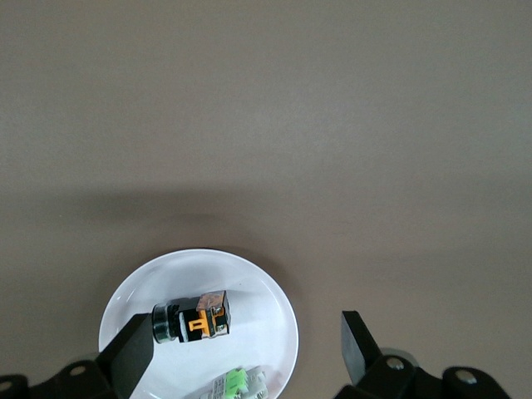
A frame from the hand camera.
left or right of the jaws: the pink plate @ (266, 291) Right.
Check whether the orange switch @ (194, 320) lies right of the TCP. No.
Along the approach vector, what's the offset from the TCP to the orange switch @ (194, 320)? 10.9 centimeters.
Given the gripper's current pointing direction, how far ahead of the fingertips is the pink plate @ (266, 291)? 14.2 centimeters.
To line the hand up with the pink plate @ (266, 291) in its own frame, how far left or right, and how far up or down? Right by 1.1 centimeters / down by 4.4 centimeters.
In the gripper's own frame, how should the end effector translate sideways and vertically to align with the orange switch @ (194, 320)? Left by 5.2 centimeters / down by 5.7 centimeters.
